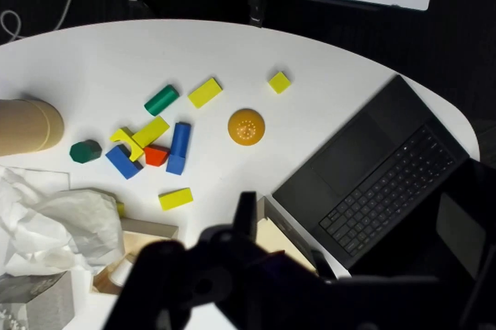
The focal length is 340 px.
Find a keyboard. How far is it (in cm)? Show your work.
Pixel: (393, 190)
Edges: (337, 242), (441, 145)
Size in the image = √((441 - 337)² + (242 - 145)²) = 142 px
Actual size ≈ 28.4 cm
Depth = focal length × actual size / size in the image = 340 × 28.4 / 142 = 68.0 cm
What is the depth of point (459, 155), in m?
0.680
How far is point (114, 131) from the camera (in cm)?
64.6
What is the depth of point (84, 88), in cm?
63.1
